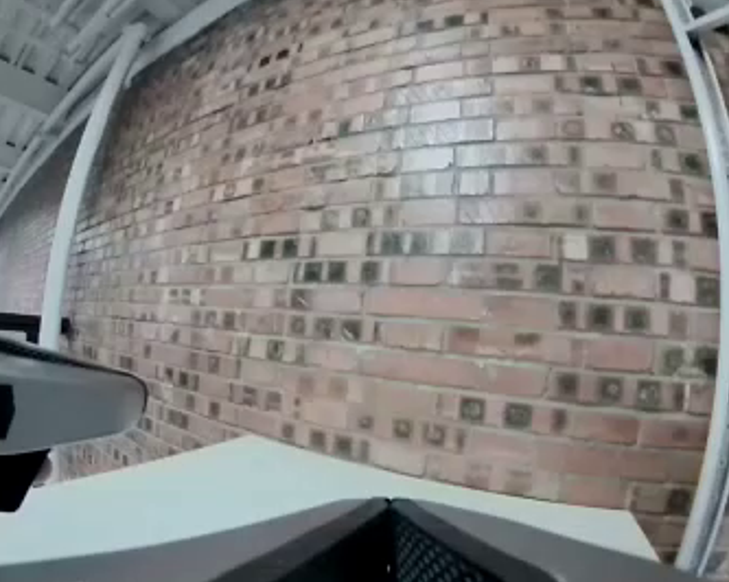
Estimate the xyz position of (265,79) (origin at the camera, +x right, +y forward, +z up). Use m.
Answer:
(-0.322, 0.983, 0.683)

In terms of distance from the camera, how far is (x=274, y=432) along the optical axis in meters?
0.720

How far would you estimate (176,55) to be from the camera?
1383 millimetres

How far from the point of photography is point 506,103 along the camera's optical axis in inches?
24.79

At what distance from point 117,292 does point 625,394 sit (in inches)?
63.09

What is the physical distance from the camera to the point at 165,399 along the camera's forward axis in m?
0.929

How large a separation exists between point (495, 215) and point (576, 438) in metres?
0.429

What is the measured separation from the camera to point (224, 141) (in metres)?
1.004

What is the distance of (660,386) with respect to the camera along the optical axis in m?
0.414

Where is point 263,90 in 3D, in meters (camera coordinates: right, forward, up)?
(-0.322, 0.974, 0.636)

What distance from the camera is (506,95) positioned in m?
0.634

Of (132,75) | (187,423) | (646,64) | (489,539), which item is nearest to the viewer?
(489,539)

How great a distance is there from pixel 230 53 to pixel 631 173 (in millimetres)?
1382

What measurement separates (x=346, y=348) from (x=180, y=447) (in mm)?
652

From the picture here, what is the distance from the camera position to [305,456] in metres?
0.641

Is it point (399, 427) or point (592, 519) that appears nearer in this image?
point (592, 519)

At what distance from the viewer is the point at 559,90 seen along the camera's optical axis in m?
0.586

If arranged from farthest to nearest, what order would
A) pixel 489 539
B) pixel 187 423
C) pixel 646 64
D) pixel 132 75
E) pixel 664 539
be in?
pixel 132 75, pixel 187 423, pixel 646 64, pixel 664 539, pixel 489 539

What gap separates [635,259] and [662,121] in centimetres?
31.4

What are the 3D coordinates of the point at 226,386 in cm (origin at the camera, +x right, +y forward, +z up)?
(-36.2, 81.1, -24.0)

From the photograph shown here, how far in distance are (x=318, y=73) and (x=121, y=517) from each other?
108.7 cm

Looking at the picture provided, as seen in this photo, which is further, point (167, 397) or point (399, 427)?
point (167, 397)

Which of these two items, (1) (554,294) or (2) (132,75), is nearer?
(1) (554,294)
